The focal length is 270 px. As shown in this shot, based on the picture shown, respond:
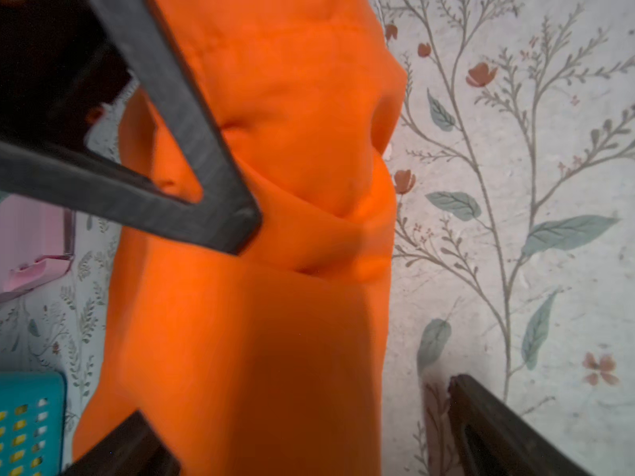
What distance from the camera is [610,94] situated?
0.104 m

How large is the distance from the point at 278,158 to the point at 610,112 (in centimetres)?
13.3

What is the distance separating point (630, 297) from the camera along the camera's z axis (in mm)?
95

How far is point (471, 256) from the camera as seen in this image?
0.118 meters

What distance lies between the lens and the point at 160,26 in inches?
2.09

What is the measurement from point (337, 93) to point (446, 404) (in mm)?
122

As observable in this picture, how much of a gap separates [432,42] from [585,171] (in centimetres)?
9.1

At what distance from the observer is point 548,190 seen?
0.109 m

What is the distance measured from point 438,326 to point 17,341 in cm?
45.2

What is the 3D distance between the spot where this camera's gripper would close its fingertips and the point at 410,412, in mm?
53

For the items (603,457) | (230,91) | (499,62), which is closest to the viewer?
(230,91)

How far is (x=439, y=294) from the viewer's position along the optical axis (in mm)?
121

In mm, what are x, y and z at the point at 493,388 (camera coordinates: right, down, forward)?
(71, 58, 108)

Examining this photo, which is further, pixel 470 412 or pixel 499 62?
pixel 499 62

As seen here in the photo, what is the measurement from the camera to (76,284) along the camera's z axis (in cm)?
26.6

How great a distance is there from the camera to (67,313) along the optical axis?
0.877 ft

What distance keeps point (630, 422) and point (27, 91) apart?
0.201m

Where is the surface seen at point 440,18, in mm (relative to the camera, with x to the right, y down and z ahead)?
(64, -106, 137)

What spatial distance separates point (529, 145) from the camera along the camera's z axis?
0.114 metres

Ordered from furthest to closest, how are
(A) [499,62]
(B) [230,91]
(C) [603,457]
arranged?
(A) [499,62], (C) [603,457], (B) [230,91]

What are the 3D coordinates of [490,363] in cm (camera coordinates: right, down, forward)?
(7.1, 4.8, 11.0)

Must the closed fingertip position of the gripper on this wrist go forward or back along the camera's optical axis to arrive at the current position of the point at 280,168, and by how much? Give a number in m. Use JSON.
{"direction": "back", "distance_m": 0.026}

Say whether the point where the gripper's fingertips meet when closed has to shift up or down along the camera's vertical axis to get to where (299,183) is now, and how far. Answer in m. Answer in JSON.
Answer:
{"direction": "up", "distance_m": 0.064}

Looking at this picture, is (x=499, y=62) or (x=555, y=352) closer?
(x=555, y=352)

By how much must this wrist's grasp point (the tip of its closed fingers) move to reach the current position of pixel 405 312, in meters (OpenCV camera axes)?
(0.041, -0.017, 0.031)

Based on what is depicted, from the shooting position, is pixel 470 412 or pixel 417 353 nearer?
pixel 470 412

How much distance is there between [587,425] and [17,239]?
18.09 inches
